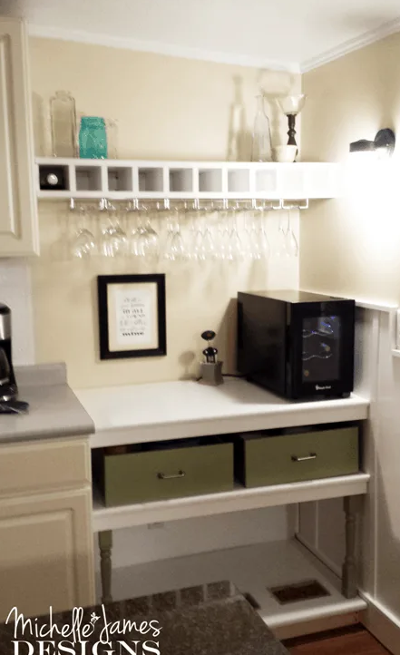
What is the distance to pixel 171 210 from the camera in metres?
2.69

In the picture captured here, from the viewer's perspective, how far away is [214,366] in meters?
2.70

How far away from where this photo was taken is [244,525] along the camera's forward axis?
9.64ft

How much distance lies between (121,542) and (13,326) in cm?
102

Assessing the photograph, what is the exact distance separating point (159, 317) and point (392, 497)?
1159mm

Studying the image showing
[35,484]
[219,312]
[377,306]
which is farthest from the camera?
[219,312]

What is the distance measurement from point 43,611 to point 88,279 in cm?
124

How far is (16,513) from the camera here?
1962 mm

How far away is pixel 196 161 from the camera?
2.54 m

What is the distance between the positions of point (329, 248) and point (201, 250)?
53cm

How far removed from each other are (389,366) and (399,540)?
0.63 metres

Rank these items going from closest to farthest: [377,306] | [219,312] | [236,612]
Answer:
[236,612], [377,306], [219,312]

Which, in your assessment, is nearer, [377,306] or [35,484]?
[35,484]

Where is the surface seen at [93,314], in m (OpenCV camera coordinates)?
(-0.44, -0.05, 2.65)

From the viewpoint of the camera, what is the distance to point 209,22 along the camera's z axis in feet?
7.53

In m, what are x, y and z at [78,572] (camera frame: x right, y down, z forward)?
(-0.39, 0.78, 2.06)

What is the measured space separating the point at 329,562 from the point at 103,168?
1.87 metres

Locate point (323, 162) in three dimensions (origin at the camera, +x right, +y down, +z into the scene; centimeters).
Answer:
(51, -68, 265)

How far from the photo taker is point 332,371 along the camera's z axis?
2.45 metres

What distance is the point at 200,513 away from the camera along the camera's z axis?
7.37 ft

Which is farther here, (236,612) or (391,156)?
(391,156)

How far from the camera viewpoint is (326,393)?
2434 mm
